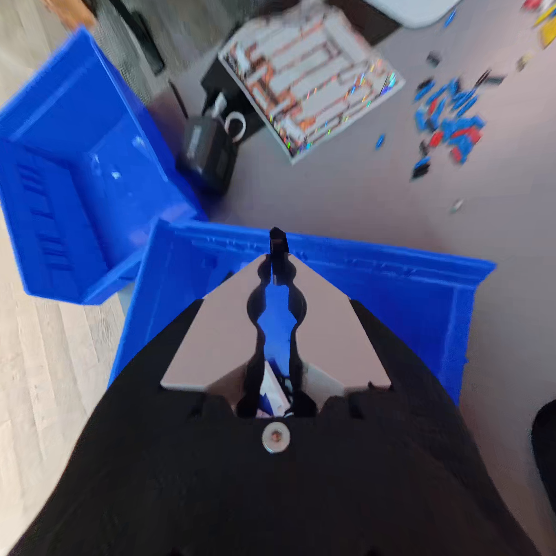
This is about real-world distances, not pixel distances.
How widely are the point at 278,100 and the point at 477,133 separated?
0.234 meters

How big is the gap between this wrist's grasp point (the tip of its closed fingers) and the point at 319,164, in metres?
0.206

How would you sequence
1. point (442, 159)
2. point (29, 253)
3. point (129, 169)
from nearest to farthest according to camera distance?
point (442, 159) → point (29, 253) → point (129, 169)

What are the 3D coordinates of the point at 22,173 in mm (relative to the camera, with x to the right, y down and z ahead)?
(-377, -154, 344)

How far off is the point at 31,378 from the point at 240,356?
1.943 m

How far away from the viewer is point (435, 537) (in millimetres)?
38

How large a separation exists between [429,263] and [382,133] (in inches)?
7.95

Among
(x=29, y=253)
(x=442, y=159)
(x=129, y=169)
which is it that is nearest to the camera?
(x=442, y=159)

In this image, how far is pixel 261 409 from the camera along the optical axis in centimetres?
27.2

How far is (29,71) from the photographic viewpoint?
1.725 meters

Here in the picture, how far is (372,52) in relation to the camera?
29.8 centimetres

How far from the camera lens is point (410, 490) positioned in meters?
0.043

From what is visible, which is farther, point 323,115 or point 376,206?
point 323,115

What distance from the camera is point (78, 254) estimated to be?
1.125 feet

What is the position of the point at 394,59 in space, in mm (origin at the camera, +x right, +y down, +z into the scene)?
(145, -272, 291)

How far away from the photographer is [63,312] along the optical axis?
1.339 m

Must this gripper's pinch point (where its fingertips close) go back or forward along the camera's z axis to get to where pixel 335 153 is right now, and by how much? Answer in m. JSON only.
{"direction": "forward", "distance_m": 0.145}

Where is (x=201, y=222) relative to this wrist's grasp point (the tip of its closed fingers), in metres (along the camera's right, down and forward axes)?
(-0.071, -0.037, 0.063)

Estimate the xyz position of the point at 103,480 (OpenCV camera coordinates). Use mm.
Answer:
(-33, 38, 44)

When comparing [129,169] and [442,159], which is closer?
[442,159]

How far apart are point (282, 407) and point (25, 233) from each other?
385 millimetres

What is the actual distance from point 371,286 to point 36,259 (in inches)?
15.92

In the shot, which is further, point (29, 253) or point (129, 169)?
point (129, 169)

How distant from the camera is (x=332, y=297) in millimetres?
97

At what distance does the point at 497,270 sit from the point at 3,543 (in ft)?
7.638

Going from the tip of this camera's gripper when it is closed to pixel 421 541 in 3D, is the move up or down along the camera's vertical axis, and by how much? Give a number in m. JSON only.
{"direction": "down", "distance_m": 0.057}

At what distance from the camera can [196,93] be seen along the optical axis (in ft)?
1.218
